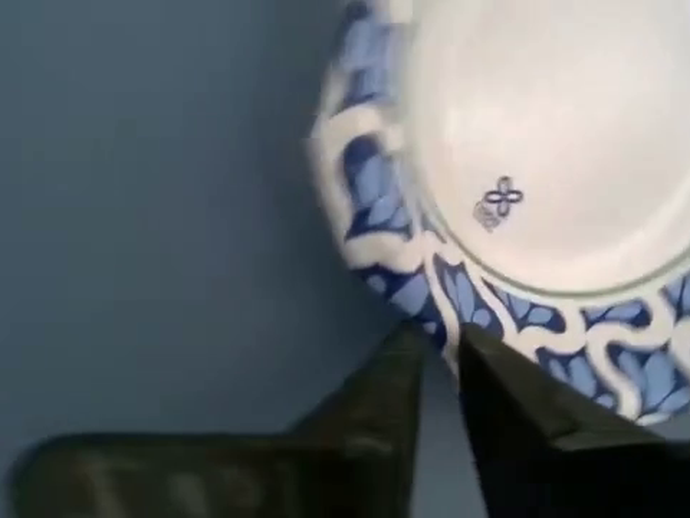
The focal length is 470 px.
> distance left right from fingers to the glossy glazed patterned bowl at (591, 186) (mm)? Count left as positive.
-51
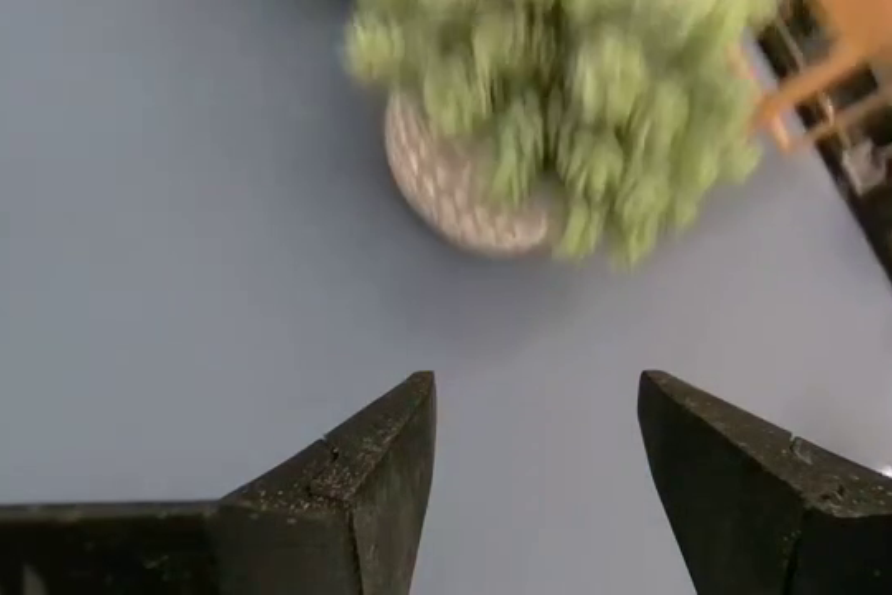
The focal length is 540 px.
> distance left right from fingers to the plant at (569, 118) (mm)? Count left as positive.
-12
